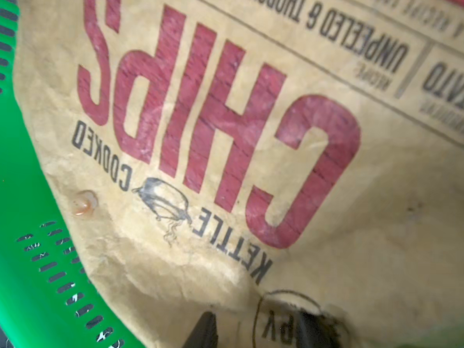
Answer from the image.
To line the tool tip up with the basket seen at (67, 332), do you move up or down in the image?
Down.
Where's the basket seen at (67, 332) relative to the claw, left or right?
Left.
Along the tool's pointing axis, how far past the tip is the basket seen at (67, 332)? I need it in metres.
About 0.011 m.
